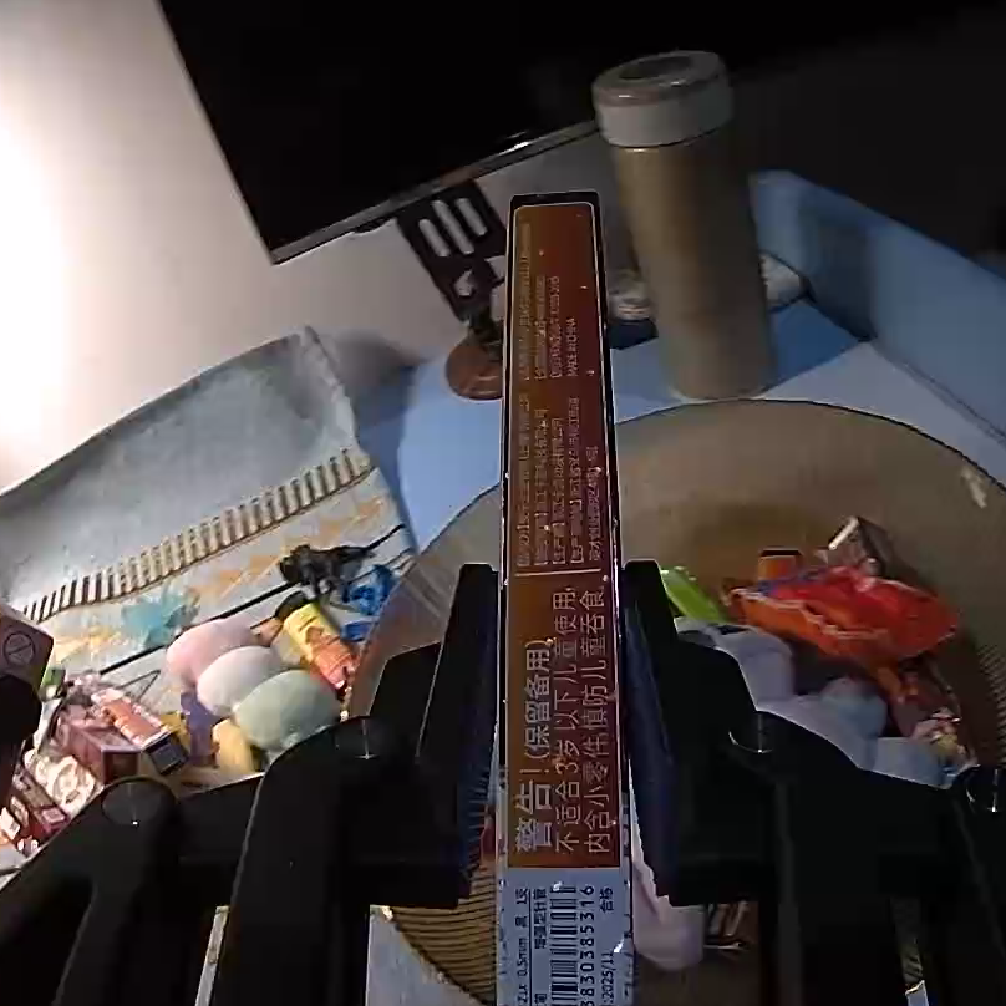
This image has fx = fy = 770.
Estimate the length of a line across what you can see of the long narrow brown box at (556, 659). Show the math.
Real size ~ 1.7 cm
Edge pixels: (498, 659), (619, 659)
Size in pixels = 619 - 498 = 121 px
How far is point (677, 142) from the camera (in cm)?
36.3
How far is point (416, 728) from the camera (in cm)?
8.6
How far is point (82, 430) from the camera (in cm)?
52.3
